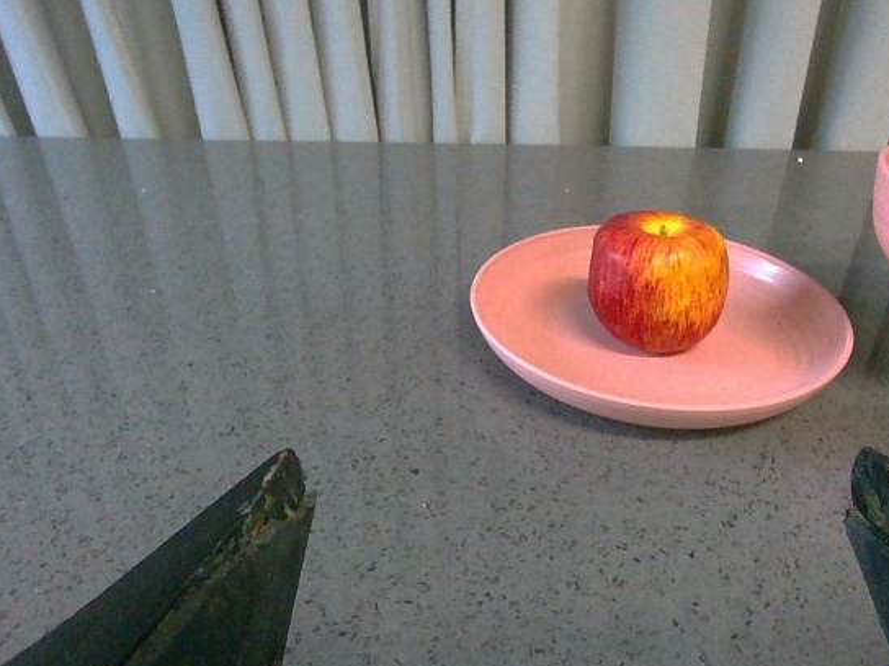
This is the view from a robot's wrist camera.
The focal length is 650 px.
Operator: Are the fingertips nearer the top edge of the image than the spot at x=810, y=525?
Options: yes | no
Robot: yes
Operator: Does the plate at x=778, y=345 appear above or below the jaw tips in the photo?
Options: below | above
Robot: above
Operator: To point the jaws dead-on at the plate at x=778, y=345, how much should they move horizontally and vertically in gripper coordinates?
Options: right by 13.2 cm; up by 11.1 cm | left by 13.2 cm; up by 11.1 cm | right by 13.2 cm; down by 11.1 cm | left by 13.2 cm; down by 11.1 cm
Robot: right by 13.2 cm; down by 11.1 cm
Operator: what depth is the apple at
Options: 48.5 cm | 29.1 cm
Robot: 29.1 cm
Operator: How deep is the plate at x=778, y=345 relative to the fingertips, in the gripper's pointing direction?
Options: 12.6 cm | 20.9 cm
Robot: 20.9 cm
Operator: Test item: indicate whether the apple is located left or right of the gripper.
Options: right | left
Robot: right
